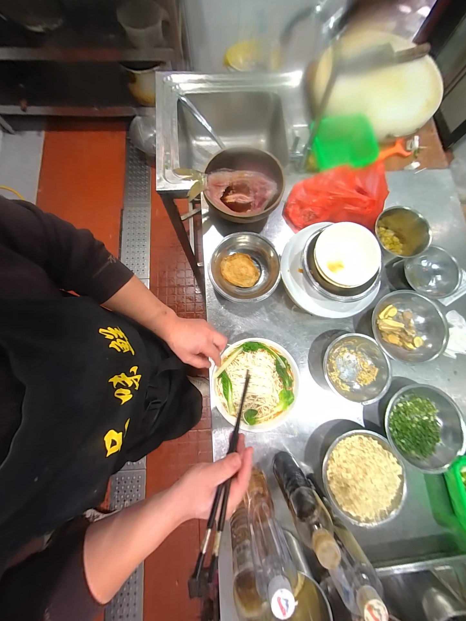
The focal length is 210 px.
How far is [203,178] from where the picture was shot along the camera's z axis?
534 mm

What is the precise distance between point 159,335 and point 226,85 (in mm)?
994

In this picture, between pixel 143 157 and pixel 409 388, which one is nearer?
pixel 409 388

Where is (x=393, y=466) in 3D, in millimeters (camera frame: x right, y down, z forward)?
(360, 349, 462)

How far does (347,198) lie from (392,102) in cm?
48.8

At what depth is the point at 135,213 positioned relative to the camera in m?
1.498

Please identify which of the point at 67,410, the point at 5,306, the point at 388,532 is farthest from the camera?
the point at 388,532

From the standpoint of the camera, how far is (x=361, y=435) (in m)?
0.489

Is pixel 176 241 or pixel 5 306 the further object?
pixel 176 241

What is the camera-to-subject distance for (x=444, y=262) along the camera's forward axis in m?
0.548

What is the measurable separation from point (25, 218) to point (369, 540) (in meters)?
0.912

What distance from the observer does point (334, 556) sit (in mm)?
277

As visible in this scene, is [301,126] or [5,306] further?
[301,126]

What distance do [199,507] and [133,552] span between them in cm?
9.5

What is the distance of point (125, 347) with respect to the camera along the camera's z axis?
299mm

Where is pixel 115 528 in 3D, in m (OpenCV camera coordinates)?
(-0.159, 0.295, 0.279)

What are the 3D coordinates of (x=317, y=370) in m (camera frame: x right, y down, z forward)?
(0.223, 0.158, 0.541)

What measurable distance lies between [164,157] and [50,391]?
788 mm

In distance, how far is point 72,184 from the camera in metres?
1.828

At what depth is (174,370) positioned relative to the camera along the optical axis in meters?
0.450

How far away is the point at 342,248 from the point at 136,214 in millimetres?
1490

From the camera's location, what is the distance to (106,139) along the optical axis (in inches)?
60.95

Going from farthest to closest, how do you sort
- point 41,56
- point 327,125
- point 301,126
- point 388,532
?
1. point 41,56
2. point 301,126
3. point 327,125
4. point 388,532
